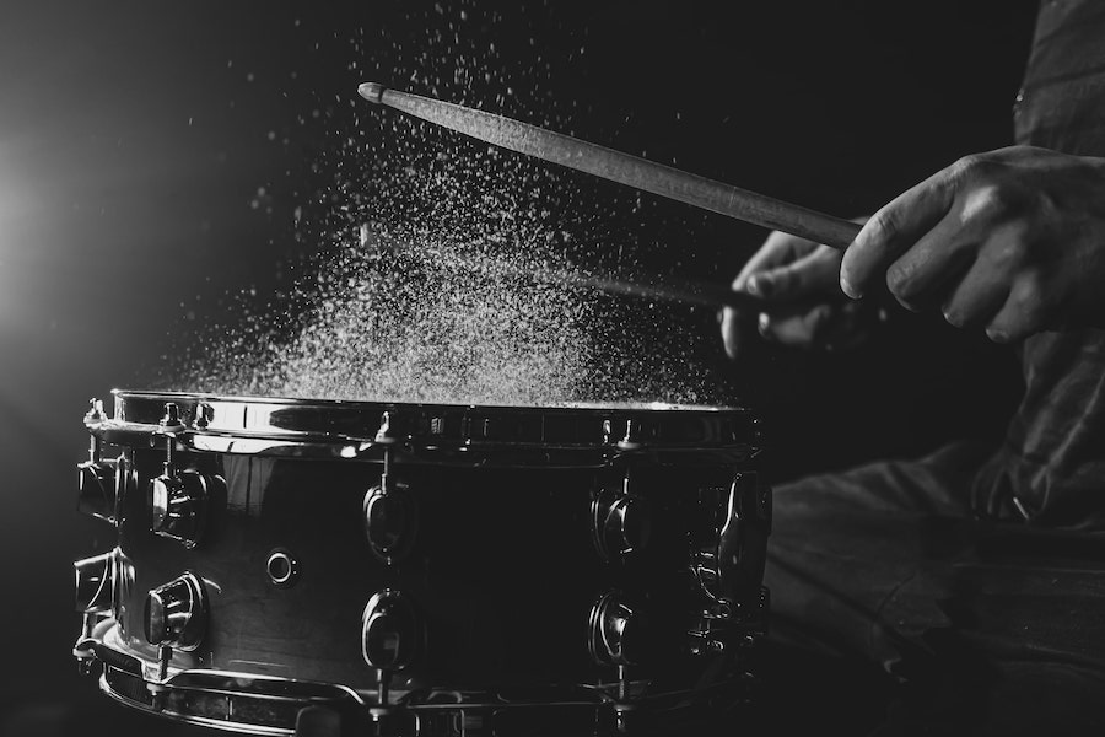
From the image, estimate how long the chrome drum hoop @ x=430, y=429 really is. (in centimeters) Roughly is fine. Number only. -> 36
Could you tell me how long the drum rim @ x=446, y=408 is in the real world, in centimeters? Roughly is fine. Number only. -> 35
Please determine how far apart the drum rim @ x=446, y=408 and the drumstick @ x=619, y=167 are. (in centimeters) Roughly is fine. Number only. -> 20
